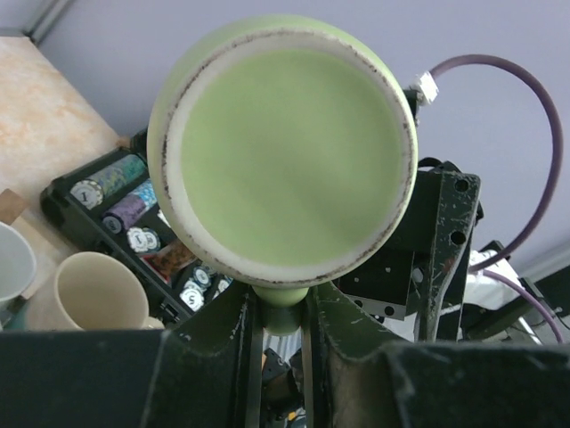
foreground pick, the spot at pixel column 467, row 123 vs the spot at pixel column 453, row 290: The spot at pixel column 453, row 290.
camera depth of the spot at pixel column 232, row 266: 90 mm.
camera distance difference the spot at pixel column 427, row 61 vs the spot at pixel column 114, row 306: 309 mm.
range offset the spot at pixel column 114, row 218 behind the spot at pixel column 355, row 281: 268 mm.
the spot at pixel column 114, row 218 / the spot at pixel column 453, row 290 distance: 447 mm.
